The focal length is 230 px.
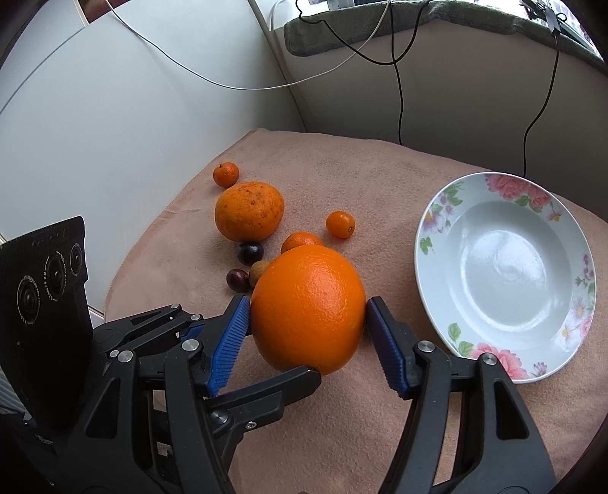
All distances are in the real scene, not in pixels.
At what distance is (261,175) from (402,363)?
1.024 feet

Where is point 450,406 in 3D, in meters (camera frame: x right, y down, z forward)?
(0.097, 0.111, 0.104)

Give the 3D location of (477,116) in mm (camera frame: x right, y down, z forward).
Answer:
(271, -195, 255)

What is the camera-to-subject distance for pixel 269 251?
0.789ft

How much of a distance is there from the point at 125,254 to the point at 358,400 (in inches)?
16.06

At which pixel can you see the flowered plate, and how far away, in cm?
(429, 236), 15.8 cm

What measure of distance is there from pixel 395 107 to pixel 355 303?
0.385 m

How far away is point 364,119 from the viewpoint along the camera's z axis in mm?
416

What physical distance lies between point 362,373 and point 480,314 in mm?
97

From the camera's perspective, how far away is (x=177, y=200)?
1.203 ft

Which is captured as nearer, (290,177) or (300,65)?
(290,177)

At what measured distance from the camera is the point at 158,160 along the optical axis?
319mm

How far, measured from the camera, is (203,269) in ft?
0.828

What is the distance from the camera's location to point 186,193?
372 mm

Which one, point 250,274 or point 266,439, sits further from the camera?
point 250,274

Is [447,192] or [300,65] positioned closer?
[447,192]

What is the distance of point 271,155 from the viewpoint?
13.88 inches

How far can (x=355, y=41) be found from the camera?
281 millimetres
